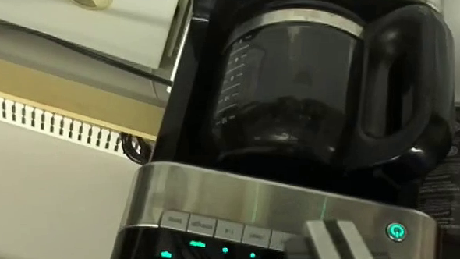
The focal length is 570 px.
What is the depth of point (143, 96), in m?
0.84
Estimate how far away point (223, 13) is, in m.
0.46
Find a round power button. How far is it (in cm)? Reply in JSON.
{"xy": [394, 231], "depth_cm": 33.2}
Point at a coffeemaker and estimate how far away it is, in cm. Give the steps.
Location: (307, 123)
Opposite edges: (156, 144), (437, 229)
Apparent span = √((437 - 156)² + (229 - 144)²) = 294 px
Actual span ≈ 19.0 cm
Depth = focal length · actual span / apparent span = 570 · 19.0 / 294 = 36.8 cm
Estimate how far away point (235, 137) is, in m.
0.40
